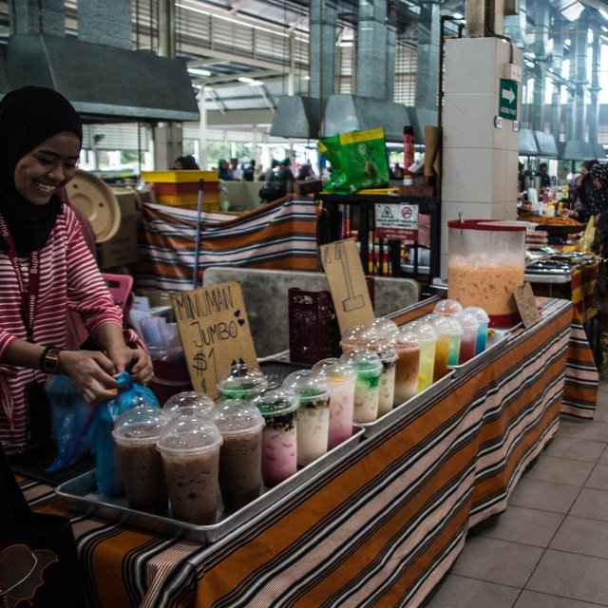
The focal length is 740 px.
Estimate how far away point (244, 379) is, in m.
1.80
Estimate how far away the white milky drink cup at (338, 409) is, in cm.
189.6
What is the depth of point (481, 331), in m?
2.97
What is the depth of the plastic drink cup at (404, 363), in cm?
226.6
